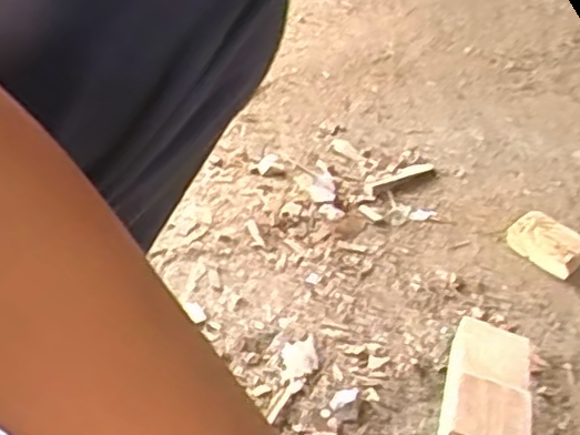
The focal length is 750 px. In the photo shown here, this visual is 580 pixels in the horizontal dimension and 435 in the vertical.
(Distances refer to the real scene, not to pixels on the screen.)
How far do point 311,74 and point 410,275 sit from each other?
1.069 feet

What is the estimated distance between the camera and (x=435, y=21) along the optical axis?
1.055 m

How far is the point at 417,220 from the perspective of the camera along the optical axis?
0.745m

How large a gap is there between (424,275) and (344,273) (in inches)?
2.96

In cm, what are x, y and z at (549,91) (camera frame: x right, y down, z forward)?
(32.6, -15.8, 95.9)

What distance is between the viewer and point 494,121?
895 millimetres

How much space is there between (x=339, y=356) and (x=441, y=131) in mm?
360

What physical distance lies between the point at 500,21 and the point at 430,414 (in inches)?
27.43

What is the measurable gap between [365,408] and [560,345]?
20.0 cm

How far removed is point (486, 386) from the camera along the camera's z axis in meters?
0.501

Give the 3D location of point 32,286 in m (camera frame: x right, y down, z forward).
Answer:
(-0.067, 0.018, 0.194)

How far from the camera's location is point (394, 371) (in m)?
0.609

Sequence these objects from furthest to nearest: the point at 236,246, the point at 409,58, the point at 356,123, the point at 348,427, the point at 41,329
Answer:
the point at 409,58, the point at 356,123, the point at 236,246, the point at 348,427, the point at 41,329

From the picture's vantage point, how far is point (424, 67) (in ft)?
3.164

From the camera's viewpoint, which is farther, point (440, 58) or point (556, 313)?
point (440, 58)

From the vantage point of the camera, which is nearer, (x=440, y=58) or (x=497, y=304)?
(x=497, y=304)

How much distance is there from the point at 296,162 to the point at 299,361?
0.259 m

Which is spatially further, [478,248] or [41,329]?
[478,248]

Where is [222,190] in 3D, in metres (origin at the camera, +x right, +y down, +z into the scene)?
(-0.067, -0.027, 0.742)

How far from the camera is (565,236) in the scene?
72.0cm

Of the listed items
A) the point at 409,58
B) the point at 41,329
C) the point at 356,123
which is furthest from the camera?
the point at 409,58

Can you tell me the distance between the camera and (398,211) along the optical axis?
0.745m

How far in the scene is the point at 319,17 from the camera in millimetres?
1015
